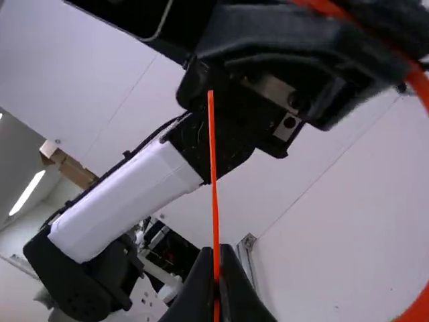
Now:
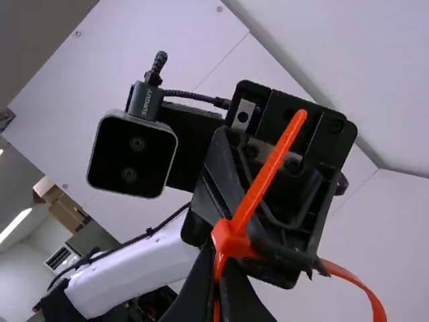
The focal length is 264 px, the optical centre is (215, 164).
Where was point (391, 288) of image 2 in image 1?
[414, 220]
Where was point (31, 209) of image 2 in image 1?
[44, 171]
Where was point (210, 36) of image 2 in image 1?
out of view
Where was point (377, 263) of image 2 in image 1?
[398, 196]
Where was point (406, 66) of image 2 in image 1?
out of view
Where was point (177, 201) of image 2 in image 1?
hidden
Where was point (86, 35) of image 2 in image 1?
out of view
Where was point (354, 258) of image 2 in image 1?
[371, 192]
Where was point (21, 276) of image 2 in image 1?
hidden
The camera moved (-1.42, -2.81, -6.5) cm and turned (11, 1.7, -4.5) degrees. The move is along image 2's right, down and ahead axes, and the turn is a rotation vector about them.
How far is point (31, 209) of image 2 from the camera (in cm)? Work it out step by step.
In image 1: (44, 171)
Lens distortion: small
Without the rotation = (44, 171) rotated by (-11, -1.7, 4.5) degrees = (27, 209)
Parallax in x = 27 - 31 = -4 px, too small to triangulate
Estimated depth: about 375.9 cm
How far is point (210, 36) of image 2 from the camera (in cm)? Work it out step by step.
In image 1: out of view, so can't triangulate
Estimated depth: about 79.0 cm
